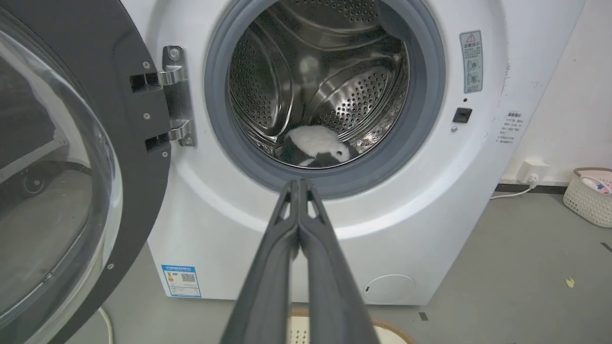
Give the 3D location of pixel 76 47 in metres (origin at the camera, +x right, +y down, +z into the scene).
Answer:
(-0.204, -0.112, 0.203)

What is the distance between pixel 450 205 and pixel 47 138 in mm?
529

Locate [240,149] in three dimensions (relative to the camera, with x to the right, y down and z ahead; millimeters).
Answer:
(-105, -36, 388)

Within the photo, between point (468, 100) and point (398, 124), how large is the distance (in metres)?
0.106

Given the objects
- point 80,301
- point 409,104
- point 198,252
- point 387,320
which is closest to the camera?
point 80,301

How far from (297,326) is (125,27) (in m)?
0.503

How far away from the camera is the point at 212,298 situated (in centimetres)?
55.6

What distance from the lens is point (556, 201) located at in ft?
3.481

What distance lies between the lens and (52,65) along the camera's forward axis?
193 mm

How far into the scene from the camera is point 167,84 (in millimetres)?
303

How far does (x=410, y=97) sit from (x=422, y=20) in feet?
0.391

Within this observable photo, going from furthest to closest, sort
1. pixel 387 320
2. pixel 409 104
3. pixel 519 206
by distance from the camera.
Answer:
1. pixel 519 206
2. pixel 387 320
3. pixel 409 104

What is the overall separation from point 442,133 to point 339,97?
375 millimetres

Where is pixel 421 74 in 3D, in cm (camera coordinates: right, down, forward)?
(16.5, -14.1, 35.7)

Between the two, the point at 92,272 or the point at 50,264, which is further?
the point at 50,264

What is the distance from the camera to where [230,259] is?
1.600 feet

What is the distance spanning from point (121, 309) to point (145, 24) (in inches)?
23.69

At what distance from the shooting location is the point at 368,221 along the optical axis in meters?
0.465

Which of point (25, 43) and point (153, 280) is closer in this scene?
point (25, 43)

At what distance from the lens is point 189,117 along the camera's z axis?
13.93 inches

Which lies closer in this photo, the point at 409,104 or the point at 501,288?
the point at 409,104

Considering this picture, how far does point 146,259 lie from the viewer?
0.648 m

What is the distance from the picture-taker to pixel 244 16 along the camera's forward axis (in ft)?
0.969
